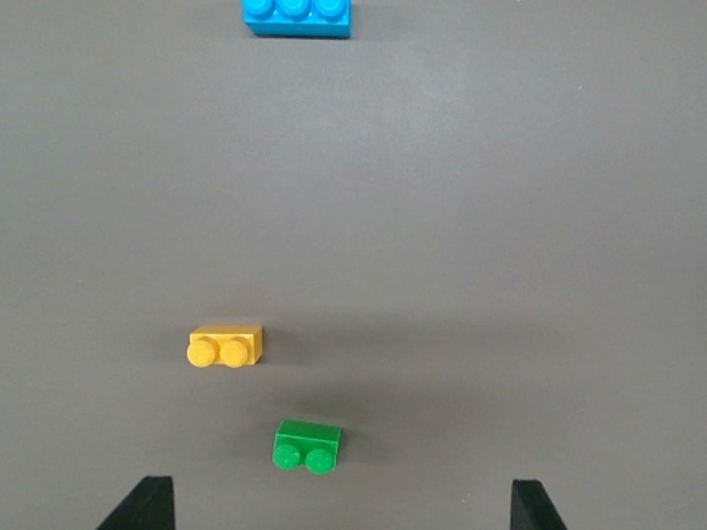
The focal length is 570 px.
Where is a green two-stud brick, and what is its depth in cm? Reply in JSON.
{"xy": [307, 446], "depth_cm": 55.3}
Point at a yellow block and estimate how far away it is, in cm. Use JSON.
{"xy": [226, 345], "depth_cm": 52.8}
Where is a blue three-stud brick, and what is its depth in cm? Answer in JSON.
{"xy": [296, 9], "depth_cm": 48.8}
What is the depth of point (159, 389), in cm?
59.4
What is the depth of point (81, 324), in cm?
58.4
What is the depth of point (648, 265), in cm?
57.6
